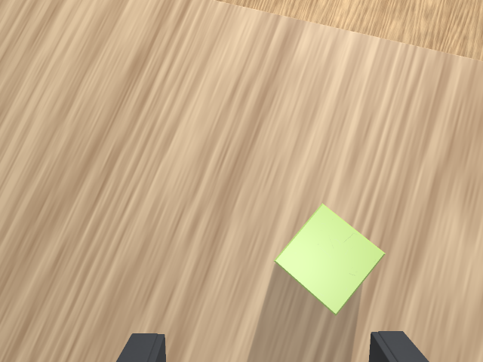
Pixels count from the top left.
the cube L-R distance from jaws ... 3.7 centimeters to the right
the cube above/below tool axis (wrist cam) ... 0.6 centimeters up
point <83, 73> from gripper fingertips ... 24.5 centimeters
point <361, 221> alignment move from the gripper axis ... 6.8 centimeters to the right and 1.3 centimeters up
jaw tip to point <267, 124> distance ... 15.7 centimeters
